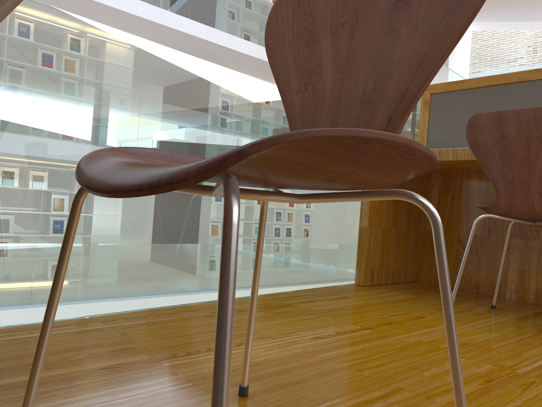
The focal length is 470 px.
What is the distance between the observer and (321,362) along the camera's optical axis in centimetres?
102

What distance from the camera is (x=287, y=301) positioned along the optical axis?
1.64 m

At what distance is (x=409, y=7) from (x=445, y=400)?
2.24 feet

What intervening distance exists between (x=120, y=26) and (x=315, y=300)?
6.39 metres

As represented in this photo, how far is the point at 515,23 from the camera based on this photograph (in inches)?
361

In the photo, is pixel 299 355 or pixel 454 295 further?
pixel 454 295

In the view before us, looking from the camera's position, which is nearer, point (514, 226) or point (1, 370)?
point (1, 370)

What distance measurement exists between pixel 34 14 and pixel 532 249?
2.00m

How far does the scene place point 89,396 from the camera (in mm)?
763

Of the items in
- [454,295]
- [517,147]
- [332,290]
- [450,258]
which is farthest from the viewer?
[450,258]

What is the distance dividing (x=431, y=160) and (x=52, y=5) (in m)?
7.07

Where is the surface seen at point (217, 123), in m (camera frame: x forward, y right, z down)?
(1.52, -0.17, -0.26)

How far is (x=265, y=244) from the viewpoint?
1713 mm

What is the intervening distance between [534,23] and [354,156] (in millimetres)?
10421

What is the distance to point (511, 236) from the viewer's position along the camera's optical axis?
2.07 meters

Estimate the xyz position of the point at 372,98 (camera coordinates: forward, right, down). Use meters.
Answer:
(0.61, 0.13, -0.14)

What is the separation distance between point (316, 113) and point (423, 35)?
0.58ft

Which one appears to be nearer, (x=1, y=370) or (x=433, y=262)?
(x=1, y=370)

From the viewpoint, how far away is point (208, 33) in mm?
7171

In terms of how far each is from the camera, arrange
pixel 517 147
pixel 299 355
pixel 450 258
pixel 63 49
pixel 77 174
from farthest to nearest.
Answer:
1. pixel 450 258
2. pixel 517 147
3. pixel 63 49
4. pixel 299 355
5. pixel 77 174

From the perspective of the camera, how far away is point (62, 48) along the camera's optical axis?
1.15 m

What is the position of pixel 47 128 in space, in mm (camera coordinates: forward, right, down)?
(1135, -541, -181)

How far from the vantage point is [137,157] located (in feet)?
1.99
